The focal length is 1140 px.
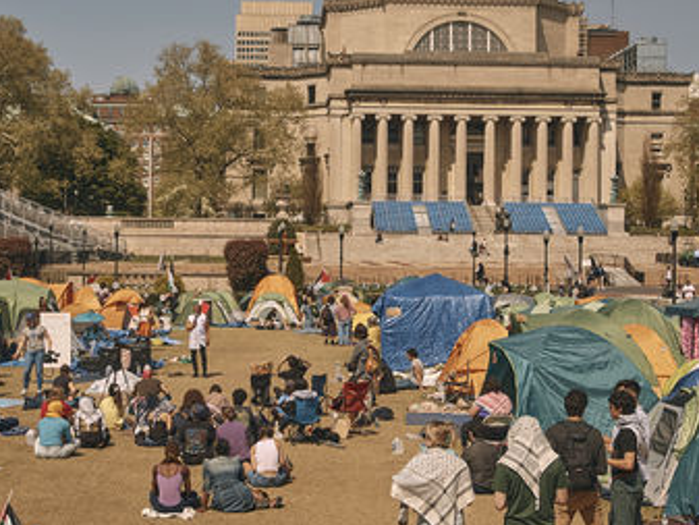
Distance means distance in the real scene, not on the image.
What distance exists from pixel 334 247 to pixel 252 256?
1465 cm

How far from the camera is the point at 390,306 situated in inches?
1219

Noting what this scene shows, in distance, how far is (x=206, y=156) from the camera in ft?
239

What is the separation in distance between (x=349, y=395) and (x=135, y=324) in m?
12.8

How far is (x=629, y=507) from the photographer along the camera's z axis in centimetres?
1102

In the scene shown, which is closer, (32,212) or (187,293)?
(187,293)

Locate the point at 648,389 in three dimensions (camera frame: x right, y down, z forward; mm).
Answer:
(5061, 2145, 19172)

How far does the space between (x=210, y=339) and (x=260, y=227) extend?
36.0 metres

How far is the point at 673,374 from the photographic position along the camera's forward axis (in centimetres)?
2154

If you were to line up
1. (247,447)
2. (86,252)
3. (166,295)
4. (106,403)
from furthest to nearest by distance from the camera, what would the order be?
(86,252) > (166,295) > (106,403) > (247,447)

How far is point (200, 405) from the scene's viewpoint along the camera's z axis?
1807cm

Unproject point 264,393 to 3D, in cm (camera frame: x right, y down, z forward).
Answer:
(-169, 260, 2265)

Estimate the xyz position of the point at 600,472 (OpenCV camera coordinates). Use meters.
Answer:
(2.56, 2.14, 11.55)

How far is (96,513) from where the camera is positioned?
14853 mm

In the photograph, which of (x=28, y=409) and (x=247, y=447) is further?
(x=28, y=409)

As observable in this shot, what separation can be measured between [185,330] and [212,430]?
21.4m

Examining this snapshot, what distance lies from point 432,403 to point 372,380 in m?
1.66

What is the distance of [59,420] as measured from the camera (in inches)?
734

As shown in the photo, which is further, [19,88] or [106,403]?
[19,88]

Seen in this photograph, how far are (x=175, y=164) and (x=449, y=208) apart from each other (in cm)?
1878

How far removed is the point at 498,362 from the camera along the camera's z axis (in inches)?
771

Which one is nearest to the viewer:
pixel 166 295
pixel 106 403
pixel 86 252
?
pixel 106 403

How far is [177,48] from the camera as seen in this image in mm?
73165
